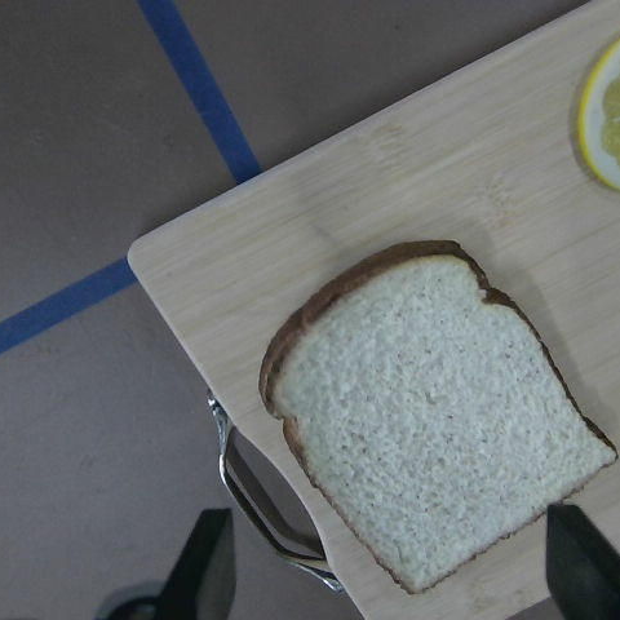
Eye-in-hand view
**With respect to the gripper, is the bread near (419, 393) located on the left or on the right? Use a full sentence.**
To bring the tool in line with the bread near (419, 393), nudge it right.

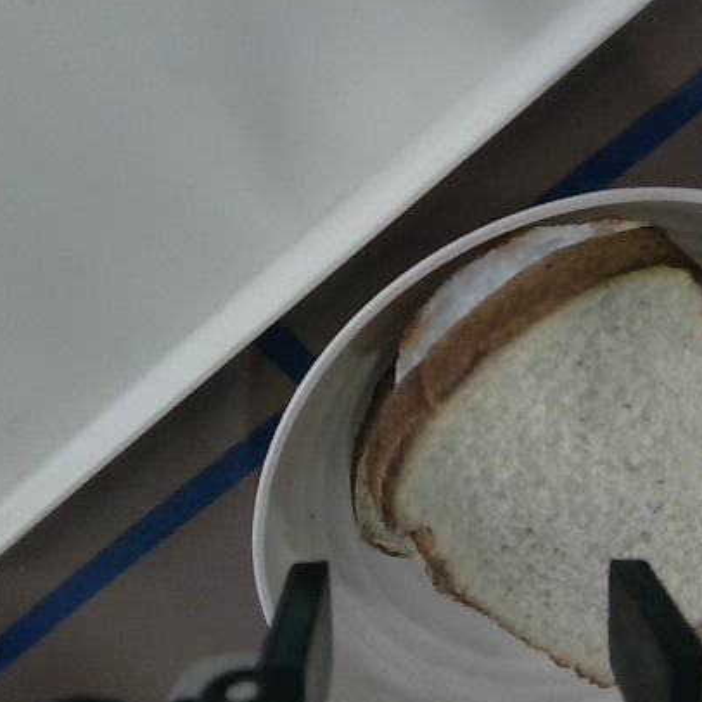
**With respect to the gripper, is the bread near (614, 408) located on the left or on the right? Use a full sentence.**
To bring the tool in line with the bread near (614, 408), nudge it right.

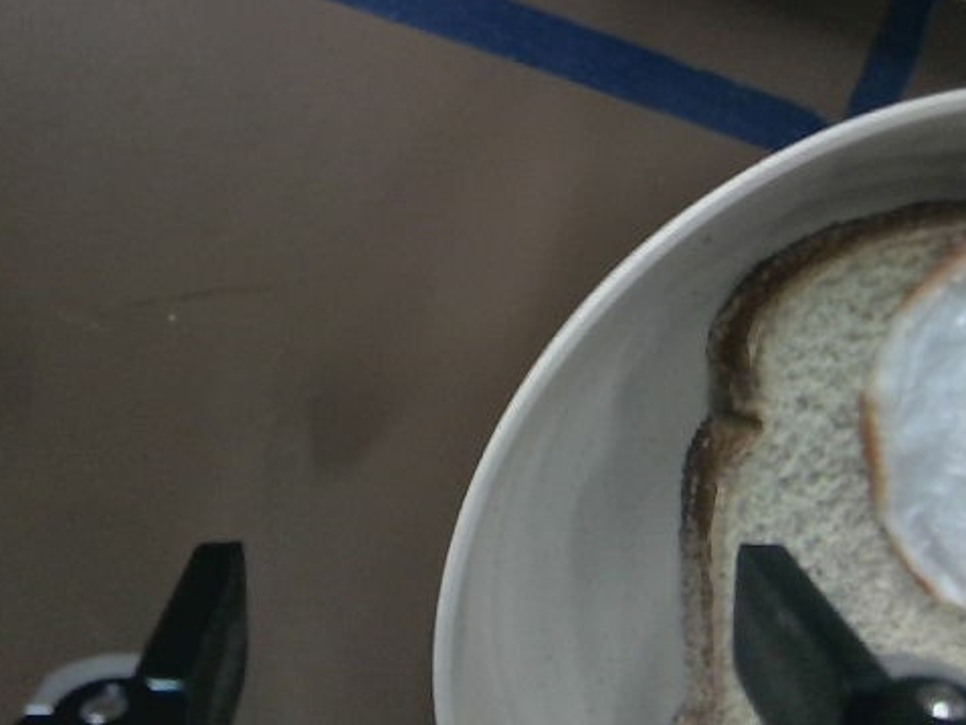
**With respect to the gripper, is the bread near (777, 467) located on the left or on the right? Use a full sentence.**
To bring the tool in line with the bread near (777, 467), nudge it right.

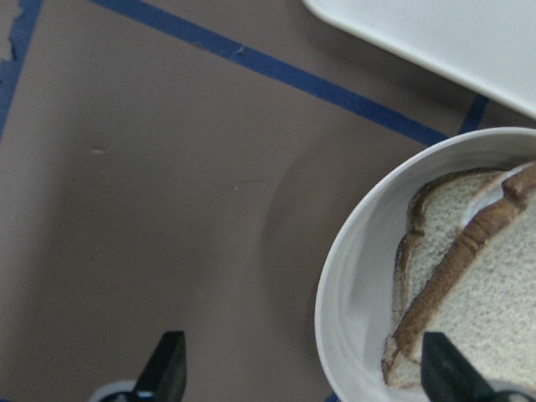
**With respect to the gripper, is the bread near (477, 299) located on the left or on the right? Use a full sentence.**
To bring the tool in line with the bread near (477, 299), nudge it right.

